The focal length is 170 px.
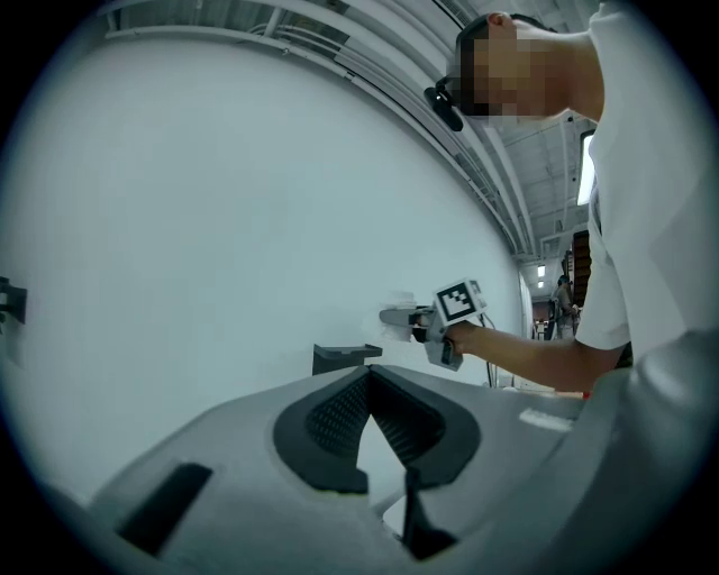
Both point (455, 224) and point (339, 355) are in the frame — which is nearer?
point (339, 355)

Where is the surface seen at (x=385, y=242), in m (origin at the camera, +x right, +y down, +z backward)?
(0.094, -0.175, -0.655)

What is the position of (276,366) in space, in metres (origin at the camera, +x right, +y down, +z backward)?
(-0.210, 0.199, -0.369)

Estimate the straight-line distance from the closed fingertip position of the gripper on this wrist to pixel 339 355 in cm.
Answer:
29.7

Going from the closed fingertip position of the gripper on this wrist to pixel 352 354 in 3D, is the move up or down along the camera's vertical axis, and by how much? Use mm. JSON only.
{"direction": "down", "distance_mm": 113}

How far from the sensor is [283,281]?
0.413 m

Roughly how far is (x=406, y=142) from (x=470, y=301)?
1.242m

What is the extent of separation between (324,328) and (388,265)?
34.0cm

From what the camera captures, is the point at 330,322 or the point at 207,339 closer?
the point at 207,339

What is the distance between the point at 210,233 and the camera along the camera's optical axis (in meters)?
0.316

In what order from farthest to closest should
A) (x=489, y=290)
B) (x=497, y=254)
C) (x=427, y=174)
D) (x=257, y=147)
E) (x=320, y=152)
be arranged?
(x=497, y=254)
(x=489, y=290)
(x=427, y=174)
(x=320, y=152)
(x=257, y=147)

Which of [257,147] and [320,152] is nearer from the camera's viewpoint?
[257,147]

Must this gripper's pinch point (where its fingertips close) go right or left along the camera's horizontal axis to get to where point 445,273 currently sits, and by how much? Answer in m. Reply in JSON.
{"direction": "right", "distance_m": 0.468}

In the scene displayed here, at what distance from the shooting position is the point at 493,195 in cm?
160.5

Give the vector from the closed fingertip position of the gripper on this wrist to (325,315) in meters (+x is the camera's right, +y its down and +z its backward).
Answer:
(-0.112, 0.028, -0.357)

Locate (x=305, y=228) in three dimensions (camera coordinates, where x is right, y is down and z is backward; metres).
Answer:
(-0.166, -0.168, -0.466)

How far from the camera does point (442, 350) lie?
28.1 cm

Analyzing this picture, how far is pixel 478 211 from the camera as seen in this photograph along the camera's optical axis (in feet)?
5.338

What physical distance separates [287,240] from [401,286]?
45.3cm

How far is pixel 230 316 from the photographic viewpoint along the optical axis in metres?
0.328

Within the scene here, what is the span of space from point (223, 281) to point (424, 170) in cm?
127.8

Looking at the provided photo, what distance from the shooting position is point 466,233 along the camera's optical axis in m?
1.255

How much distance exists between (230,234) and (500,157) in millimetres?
1954

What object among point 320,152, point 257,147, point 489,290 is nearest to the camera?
point 257,147

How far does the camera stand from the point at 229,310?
32.8 cm

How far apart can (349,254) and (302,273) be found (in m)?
0.172

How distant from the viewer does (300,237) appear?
0.454 m
